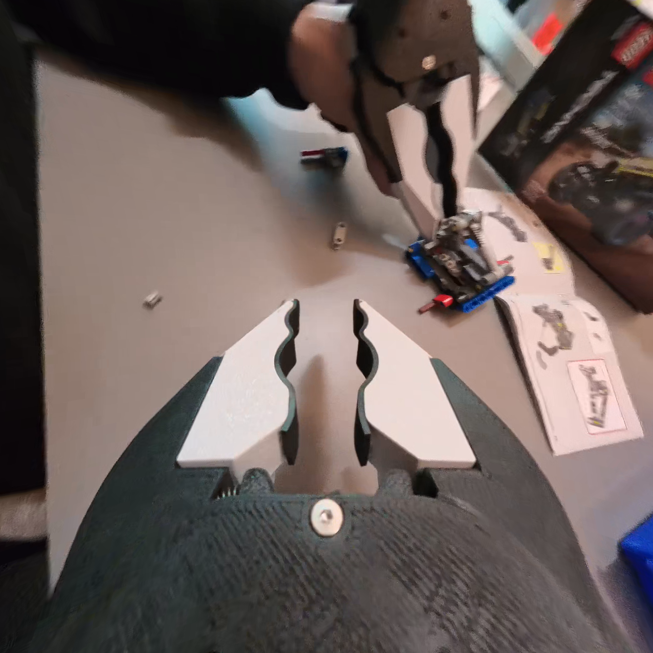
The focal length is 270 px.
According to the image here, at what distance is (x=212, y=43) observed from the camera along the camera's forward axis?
20.7cm

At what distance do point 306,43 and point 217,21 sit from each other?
7.3cm

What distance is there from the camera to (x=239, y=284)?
197 mm

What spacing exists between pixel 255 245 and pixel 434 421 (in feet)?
0.607

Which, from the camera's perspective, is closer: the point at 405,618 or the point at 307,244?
the point at 405,618

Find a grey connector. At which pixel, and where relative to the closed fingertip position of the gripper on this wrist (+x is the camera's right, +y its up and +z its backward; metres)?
(338,236), offset (0.010, 0.060, -0.072)

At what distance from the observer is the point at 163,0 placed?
0.630 ft

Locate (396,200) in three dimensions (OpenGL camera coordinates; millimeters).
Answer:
(69, 123, -269)

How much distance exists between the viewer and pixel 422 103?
0.645ft

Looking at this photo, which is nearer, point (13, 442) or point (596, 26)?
point (13, 442)

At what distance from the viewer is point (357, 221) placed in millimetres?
247

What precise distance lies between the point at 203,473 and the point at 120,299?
0.525ft

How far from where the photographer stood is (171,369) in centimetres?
16.5

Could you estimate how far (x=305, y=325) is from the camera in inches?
7.75

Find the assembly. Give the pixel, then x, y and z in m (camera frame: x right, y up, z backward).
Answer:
(463, 261), at (0.111, 0.053, -0.222)

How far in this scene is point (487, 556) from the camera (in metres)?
0.045

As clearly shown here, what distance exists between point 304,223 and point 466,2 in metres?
0.160

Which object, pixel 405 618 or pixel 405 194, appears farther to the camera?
pixel 405 194

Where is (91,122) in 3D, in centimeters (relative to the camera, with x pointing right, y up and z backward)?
(-18.5, 16.0, -21.6)
